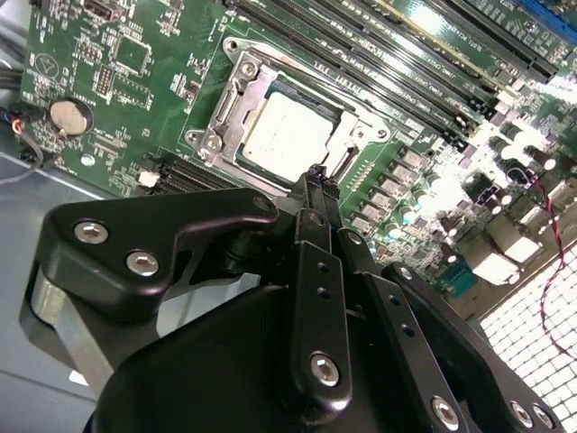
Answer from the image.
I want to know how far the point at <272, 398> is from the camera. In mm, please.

63 mm

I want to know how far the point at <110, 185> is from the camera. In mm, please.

229 mm

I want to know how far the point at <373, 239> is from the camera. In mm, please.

243 mm

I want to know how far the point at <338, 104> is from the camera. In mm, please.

190 mm

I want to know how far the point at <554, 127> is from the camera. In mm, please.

198 mm

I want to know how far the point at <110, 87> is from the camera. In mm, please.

196 mm

